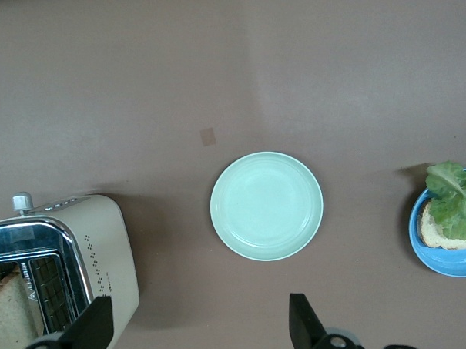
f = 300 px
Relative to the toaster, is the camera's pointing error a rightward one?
yes

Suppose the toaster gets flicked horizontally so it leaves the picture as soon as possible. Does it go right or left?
left

